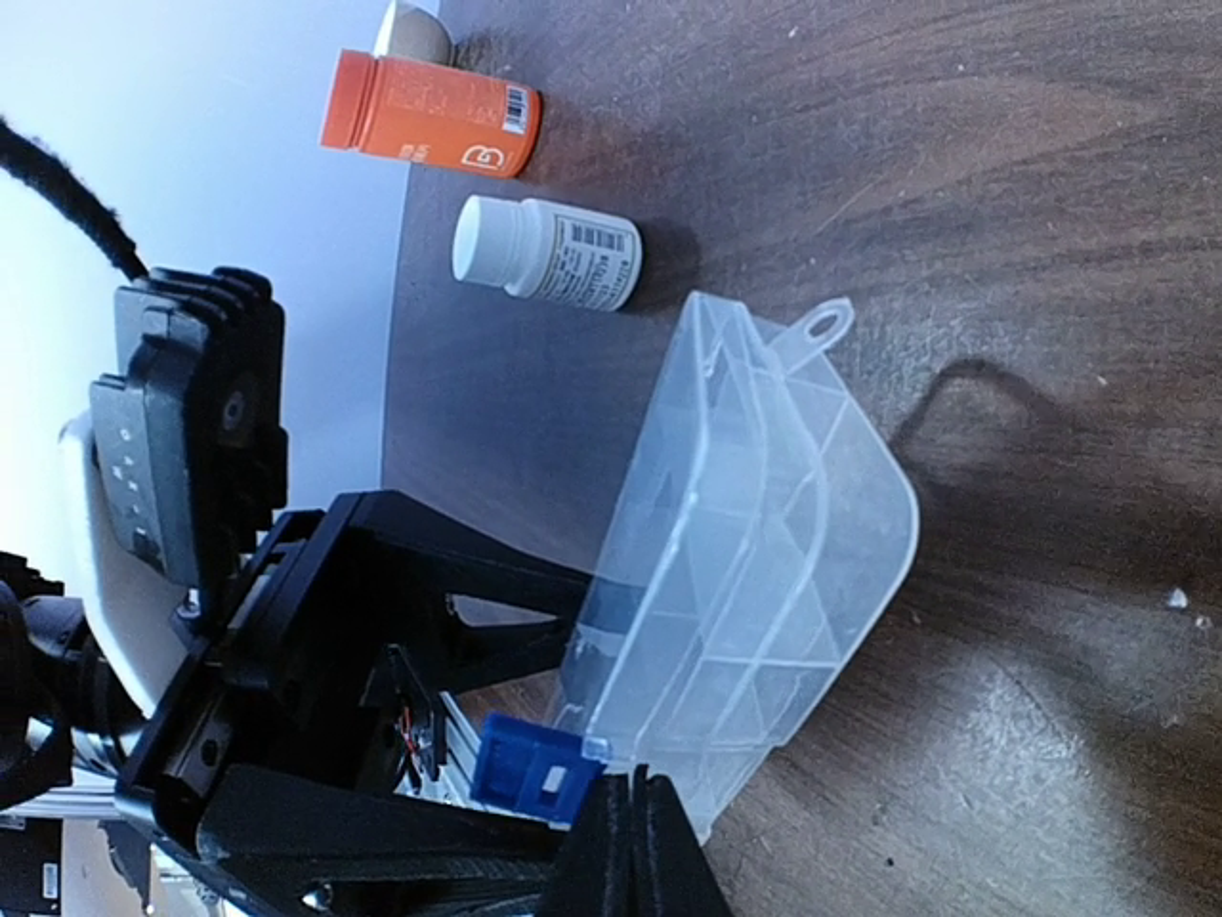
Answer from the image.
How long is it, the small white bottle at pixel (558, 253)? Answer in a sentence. It's about 6.3 cm long.
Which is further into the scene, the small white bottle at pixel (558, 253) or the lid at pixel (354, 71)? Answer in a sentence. The lid is deeper.
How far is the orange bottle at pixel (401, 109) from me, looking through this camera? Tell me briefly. About 26.5 cm from the camera.
